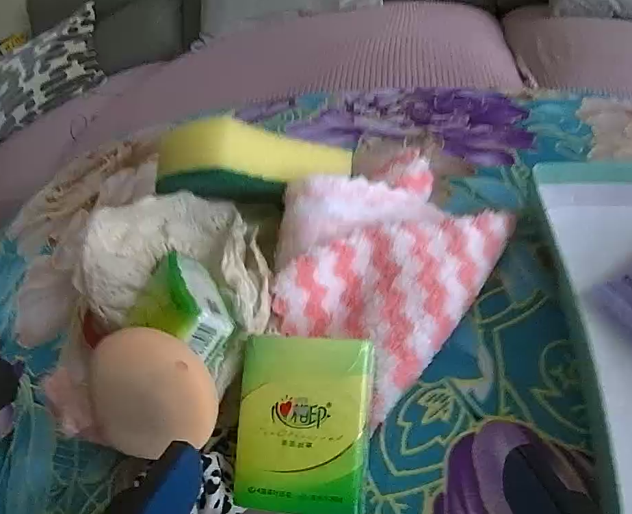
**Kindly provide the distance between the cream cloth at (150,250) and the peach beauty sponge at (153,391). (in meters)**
It's about 0.088 meters.

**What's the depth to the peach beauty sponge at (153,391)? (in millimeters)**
122 millimeters, roughly.

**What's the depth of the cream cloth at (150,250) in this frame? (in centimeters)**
19.2 centimeters from the camera.

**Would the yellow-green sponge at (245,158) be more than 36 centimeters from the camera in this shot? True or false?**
False.

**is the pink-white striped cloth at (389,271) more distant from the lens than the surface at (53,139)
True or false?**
False.

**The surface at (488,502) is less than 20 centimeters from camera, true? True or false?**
True.

